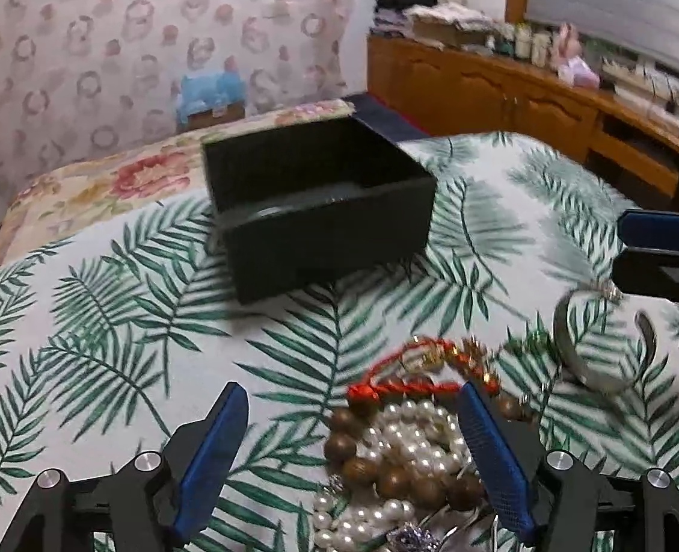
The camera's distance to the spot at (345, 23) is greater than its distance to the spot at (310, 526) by 1703 mm.
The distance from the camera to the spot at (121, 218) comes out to 284 mm.
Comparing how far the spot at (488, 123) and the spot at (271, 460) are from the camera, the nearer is the spot at (271, 460).
